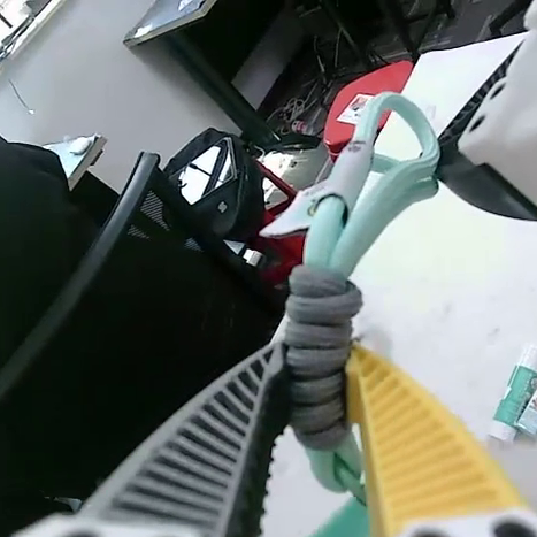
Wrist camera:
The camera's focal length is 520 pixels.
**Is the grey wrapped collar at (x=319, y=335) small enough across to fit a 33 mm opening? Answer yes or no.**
yes

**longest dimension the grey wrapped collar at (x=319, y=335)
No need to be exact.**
It comes to about 43 mm.

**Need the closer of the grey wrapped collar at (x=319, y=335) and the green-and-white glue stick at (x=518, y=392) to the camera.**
It's the grey wrapped collar.

